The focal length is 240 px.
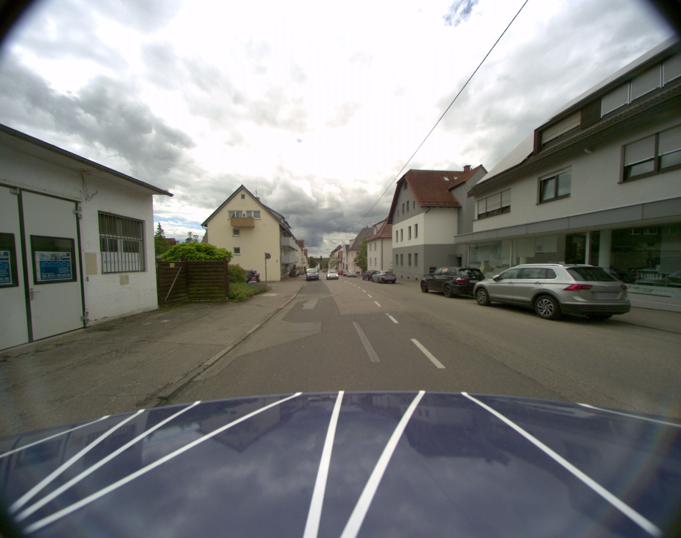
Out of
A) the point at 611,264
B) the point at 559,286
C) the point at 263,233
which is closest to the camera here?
the point at 559,286

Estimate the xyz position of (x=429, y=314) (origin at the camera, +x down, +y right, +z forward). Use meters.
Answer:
(1.48, 3.07, 8.35)

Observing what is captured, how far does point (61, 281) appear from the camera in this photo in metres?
5.68

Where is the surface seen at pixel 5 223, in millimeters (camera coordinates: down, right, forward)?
(-945, -6610, 4707)

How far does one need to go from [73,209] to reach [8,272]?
1950 mm

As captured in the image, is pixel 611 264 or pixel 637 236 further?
pixel 637 236

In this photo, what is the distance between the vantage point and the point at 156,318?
8.13 m

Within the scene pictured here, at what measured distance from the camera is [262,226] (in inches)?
1375

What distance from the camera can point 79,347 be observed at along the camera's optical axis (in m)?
5.36

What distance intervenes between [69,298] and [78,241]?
56.5 inches

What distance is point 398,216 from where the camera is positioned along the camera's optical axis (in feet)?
106

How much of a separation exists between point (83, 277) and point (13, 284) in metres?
1.54

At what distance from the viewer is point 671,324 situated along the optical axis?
21.2ft

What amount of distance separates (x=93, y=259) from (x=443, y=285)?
13856mm

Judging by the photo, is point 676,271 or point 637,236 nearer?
point 676,271

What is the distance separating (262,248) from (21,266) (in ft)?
101

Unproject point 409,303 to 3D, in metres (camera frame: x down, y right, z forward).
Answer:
(1.43, 3.09, 10.97)

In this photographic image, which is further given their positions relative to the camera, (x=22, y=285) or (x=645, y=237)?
(x=645, y=237)

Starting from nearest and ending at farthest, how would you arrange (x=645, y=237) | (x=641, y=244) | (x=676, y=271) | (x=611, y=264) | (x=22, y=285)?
(x=22, y=285)
(x=676, y=271)
(x=611, y=264)
(x=645, y=237)
(x=641, y=244)

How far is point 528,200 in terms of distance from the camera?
13225 millimetres

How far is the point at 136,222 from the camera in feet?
26.3

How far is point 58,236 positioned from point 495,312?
12.8 metres

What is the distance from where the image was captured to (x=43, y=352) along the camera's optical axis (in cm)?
500
